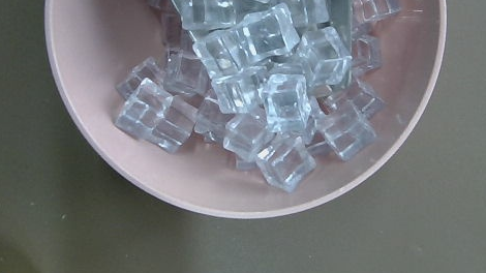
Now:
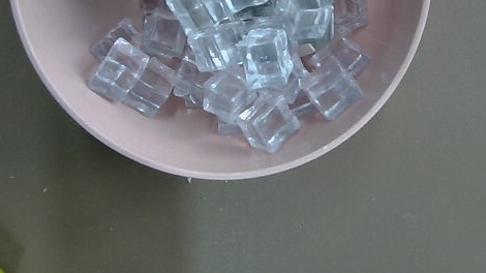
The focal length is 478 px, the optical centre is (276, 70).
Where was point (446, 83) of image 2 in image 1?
[454, 121]
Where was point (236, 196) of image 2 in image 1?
[248, 227]
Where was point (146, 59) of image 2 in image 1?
[170, 98]
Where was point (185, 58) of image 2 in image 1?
[207, 98]
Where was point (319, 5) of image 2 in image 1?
[337, 54]
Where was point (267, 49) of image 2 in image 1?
[288, 96]
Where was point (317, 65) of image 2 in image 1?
[333, 106]
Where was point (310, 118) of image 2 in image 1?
[325, 156]
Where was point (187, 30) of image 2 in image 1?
[212, 73]
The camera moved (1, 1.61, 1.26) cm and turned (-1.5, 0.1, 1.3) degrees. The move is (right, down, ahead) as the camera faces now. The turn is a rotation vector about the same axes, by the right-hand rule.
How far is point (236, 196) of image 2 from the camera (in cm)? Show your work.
Same point in image 1: (248, 227)
Lens distortion: small
Corrected for the turn = (248, 227) rotated by (1.5, -0.1, -1.3) degrees = (251, 214)
Parallax in y = 214 - 196 = 18 px
Pixels from centre = 214 - 70 = 144 px
Depth = (focal length * move down - pixels from centre * move ahead) / parallax = (478 * 1.61 - 144 * 1.26) / 18 = (769.58 - 181.44) / 18 = 588.14 / 18 = 32.7 cm
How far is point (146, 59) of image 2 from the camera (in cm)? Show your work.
Same point in image 1: (170, 98)
Lens distortion: small
Corrected for the turn = (170, 98) rotated by (1.5, -0.1, -1.3) degrees = (170, 88)
Parallax in y = 88 - 59 = 29 px
Pixels from centre = 88 - 70 = 18 px
Depth = (focal length * move down - pixels from centre * move ahead) / parallax = (478 * 1.61 - 18 * 1.26) / 29 = (769.58 - 22.68) / 29 = 746.9 / 29 = 25.8 cm
